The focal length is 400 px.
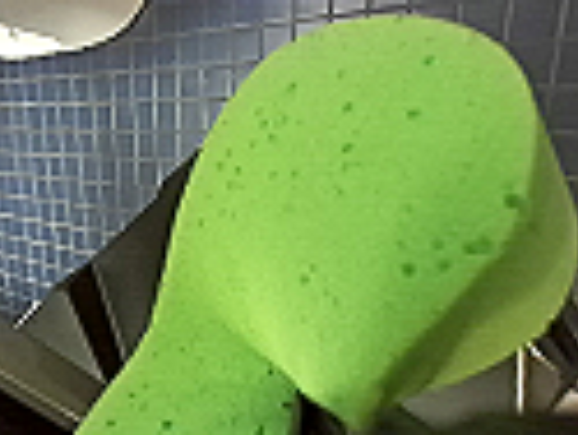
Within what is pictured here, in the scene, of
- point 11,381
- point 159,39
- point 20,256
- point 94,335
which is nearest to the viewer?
point 11,381

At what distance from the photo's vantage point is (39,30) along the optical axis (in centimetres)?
66.2

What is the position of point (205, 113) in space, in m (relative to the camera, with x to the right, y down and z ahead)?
(-0.141, -0.176, 0.676)

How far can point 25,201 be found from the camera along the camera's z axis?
0.94m

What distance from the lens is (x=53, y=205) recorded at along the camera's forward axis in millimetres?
898

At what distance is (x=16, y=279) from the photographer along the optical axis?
101.6 cm

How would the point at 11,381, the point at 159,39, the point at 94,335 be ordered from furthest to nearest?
the point at 159,39 > the point at 94,335 > the point at 11,381

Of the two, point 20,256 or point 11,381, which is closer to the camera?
point 11,381

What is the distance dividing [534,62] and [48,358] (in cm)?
57.5

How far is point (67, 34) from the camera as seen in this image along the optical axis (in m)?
0.70

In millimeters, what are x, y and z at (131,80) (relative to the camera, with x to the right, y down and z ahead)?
(-292, -253, 732)

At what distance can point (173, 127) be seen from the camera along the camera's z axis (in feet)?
2.34

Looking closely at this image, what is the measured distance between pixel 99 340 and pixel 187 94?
42.0 cm

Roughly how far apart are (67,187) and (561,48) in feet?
2.95

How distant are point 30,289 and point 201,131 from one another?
0.69m

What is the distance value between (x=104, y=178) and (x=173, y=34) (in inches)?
12.85

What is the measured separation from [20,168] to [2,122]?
118 mm

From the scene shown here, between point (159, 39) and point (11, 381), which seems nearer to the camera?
point (11, 381)

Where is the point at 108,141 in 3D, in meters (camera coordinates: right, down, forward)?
(-0.362, -0.153, 0.788)

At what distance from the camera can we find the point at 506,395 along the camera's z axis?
10.74 inches

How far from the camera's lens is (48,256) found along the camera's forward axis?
94.0 cm

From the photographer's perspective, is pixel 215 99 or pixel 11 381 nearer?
pixel 11 381

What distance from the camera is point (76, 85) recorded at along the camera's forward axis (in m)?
0.79
